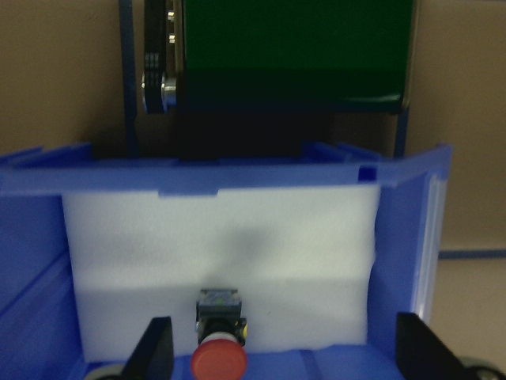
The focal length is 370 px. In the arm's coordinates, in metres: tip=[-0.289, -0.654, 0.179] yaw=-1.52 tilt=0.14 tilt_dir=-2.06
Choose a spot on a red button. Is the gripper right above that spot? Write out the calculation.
Red button: pixel (220, 359)
Going straight down, the gripper lands at: (247, 225)
Offset right in the image ≈ -0.028 m
Offset up in the image ≈ -0.078 m
Image right, in the arm's axes = (cos(yaw), sin(yaw)) = (cos(-1.52), sin(-1.52)) = (0.051, -0.999)
Image up, in the arm's axes = (-sin(yaw), cos(yaw)) = (0.999, 0.051)
Move = offset right × image right + offset up × image up = -0.028 × (0.051, -0.999) + (-0.078) × (0.999, 0.051) = (-0.079, 0.024) m
Target = tip + move = (-0.289, -0.654) + (-0.079, 0.024) = (-0.368, -0.630) m
Distance to move = √((-0.079)² + 0.024²) = 0.083 m
Lined up (within 0.02 m)? 0.083 ≥ 0.02, so no
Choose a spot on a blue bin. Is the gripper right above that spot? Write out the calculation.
Blue bin: pixel (39, 330)
Going straight down, the gripper lands at: (247, 225)
Offset right in the image ≈ -0.152 m
Offset up in the image ≈ -0.053 m
Image right, in the arm's axes = (cos(yaw), sin(yaw)) = (cos(-1.52), sin(-1.52)) = (0.051, -0.999)
Image up, in the arm's axes = (-sin(yaw), cos(yaw)) = (0.999, 0.051)
Move = offset right × image right + offset up × image up = -0.152 × (0.051, -0.999) + (-0.053) × (0.999, 0.051) = (-0.061, 0.149) m
Target = tip + move = (-0.289, -0.654) + (-0.061, 0.149) = (-0.350, -0.505) m
Distance to move = √((-0.061)² + 0.149²) = 0.161 m
Lined up (within 0.02 m)? 0.161 ≥ 0.02, so no
